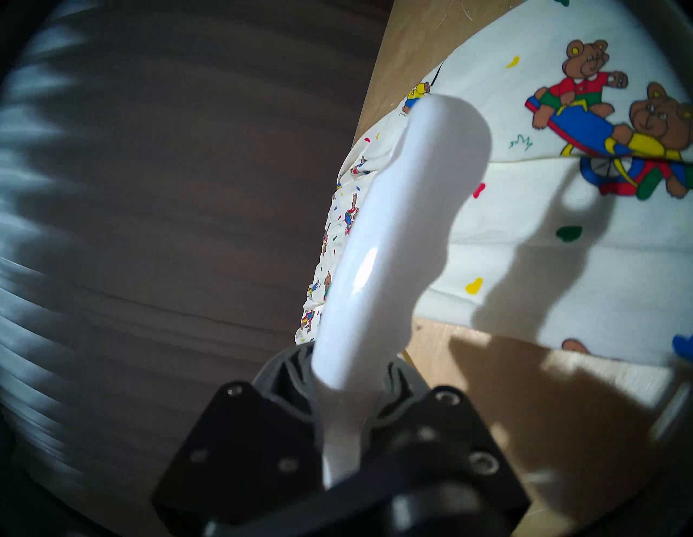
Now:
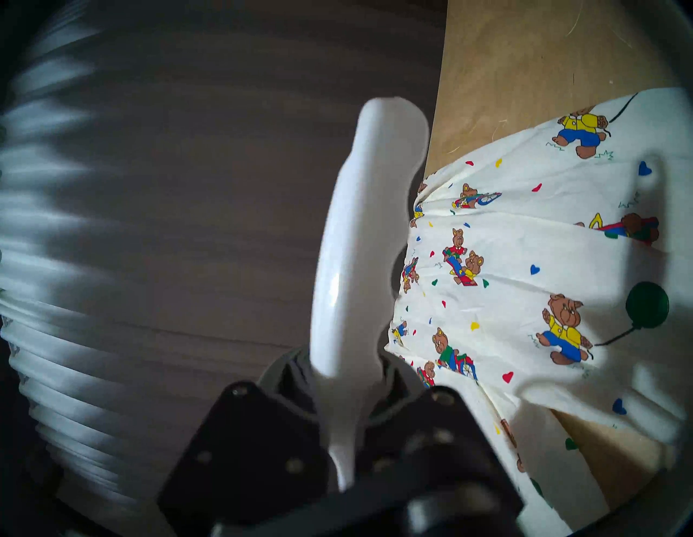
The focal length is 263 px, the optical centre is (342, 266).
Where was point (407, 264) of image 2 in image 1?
[330, 234]
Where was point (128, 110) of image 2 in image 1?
[114, 83]
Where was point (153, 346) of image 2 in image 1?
[106, 313]
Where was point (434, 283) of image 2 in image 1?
[339, 242]
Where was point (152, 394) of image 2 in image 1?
[101, 361]
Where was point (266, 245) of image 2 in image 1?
[225, 224]
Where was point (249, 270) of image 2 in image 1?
[207, 247]
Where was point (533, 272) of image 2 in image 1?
hidden
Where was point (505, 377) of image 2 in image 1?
hidden
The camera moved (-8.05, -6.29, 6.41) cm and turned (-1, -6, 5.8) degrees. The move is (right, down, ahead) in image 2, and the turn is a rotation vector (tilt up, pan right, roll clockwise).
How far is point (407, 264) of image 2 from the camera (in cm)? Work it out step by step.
Same point in image 1: (330, 234)
Lens distortion: small
With the camera's turn undone = (330, 234) rotated by (1, 6, -5.8) degrees = (354, 229)
Parallax in x = 354 - 407 = -53 px
Pixels from centre = 354 - 342 = 12 px
Depth = (focal length * move right - pixels from centre * move ahead) / parallax = (263 * (-8.05) - 12 * 6.41) / (-53) = (-2117.15 - 76.92) / (-53) = -2194.07 / (-53) = 41.4 cm
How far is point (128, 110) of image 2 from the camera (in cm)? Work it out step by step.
Same point in image 1: (114, 83)
Lens distortion: too large to triangulate
Depth ≈ 83.7 cm
